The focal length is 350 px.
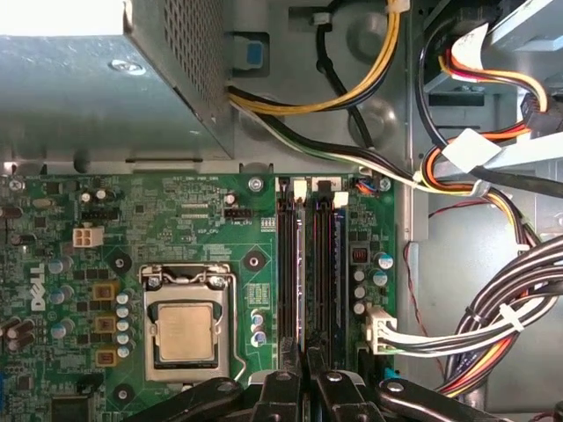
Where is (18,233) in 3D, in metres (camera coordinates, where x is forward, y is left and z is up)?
(0.194, 0.148, -0.010)

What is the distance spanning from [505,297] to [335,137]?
0.120 metres

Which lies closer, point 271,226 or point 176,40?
point 176,40

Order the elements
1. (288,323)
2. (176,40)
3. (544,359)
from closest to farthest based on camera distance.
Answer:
(176,40), (288,323), (544,359)

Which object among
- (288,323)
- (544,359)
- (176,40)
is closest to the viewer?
(176,40)

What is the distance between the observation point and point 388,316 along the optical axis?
0.179 m

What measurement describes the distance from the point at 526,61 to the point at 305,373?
168 millimetres

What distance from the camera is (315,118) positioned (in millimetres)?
208

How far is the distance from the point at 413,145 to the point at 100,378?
0.225 meters

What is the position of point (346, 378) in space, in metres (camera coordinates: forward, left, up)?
(0.106, -0.020, -0.050)

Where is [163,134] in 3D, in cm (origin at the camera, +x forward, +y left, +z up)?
(13.0, 4.4, 3.1)

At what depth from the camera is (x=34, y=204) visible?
192 mm

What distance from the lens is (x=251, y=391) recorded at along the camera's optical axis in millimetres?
102

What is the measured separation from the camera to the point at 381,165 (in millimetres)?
191

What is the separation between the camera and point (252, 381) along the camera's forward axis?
10.7 cm

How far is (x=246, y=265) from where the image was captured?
0.197m

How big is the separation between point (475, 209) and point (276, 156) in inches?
5.01

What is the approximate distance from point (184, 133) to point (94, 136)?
0.038 metres

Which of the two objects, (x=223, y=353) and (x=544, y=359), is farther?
(x=544, y=359)

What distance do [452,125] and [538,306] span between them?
0.110 meters

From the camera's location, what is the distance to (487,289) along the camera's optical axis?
15.5 centimetres

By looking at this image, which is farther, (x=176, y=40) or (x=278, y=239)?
(x=278, y=239)

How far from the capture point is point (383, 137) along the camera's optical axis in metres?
0.209
